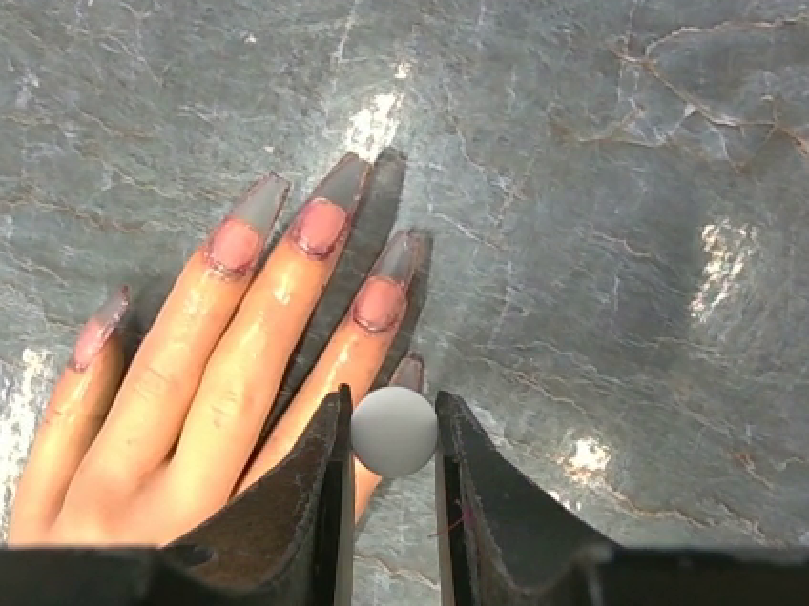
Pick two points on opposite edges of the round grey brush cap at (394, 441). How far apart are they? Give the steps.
True size ≈ 1.7 cm
Endpoints: (394, 385), (394, 477)
Size in pixels = 477 - 385 = 92 px
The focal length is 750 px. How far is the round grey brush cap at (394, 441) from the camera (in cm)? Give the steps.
Depth = focal length × true size / size in pixels = 750 × 1.7 / 92 = 13.9 cm
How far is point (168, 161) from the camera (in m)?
0.190
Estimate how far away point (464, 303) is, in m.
0.177
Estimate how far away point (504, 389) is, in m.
0.179
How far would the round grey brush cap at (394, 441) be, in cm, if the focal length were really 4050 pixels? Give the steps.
Depth = focal length × true size / size in pixels = 4050 × 1.7 / 92 = 74.8 cm
